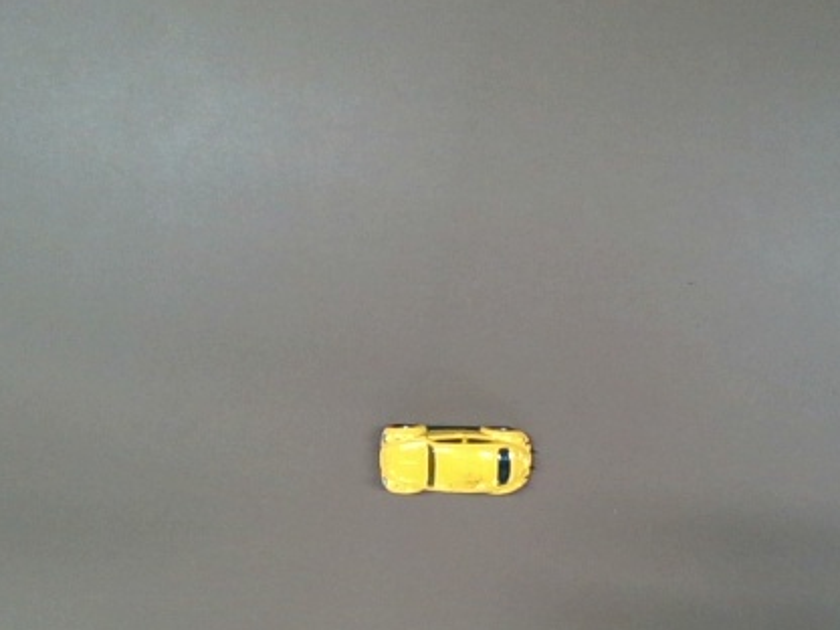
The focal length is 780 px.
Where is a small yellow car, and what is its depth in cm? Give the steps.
Location: (455, 459)
Opposite edges: (378, 458), (531, 461)
Span in the image = √((531 - 378)² + (461 - 458)²) = 153 px
Actual span ≈ 10.6 cm
Depth = focal length · actual span / span in the image = 780 · 10.6 / 153 = 54.0 cm
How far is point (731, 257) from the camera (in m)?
0.538
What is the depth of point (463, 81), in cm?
52.2
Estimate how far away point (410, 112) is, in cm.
52.6
